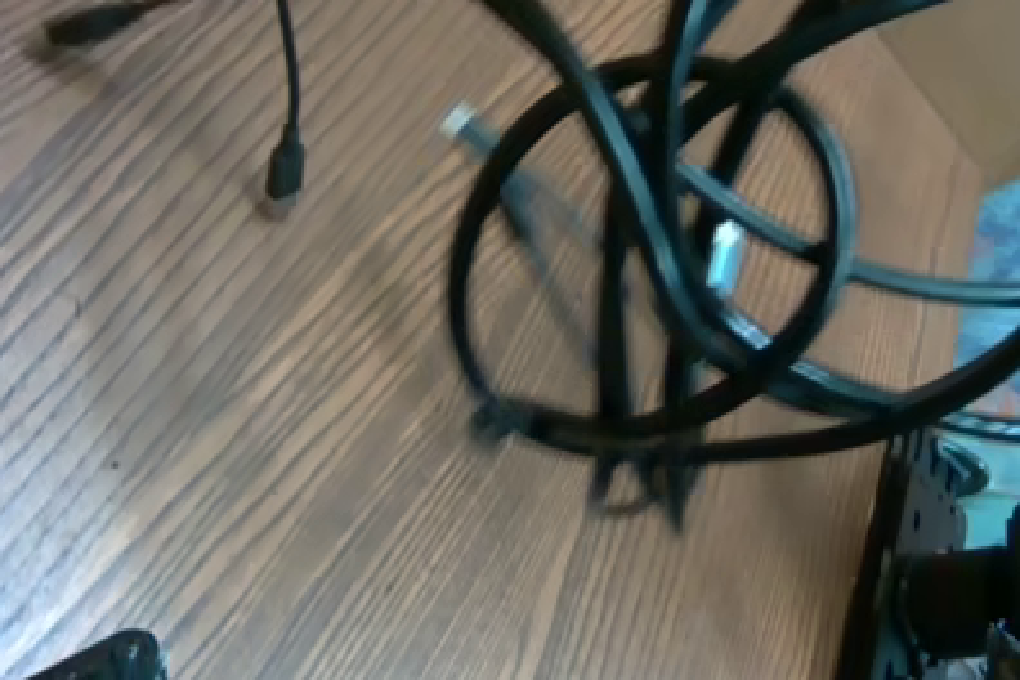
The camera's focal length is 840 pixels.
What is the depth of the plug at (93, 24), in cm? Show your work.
True size ~ 4.0 cm
Edges: (48, 37), (145, 11)
Size in the image = sqrt((145 - 48)**2 + (37 - 11)**2) = 100 px
Depth = focal length * true size / size in the image = 840 * 4.0 / 100 = 33.6 cm
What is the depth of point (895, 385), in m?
0.642
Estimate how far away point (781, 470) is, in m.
0.527
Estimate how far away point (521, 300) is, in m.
0.436
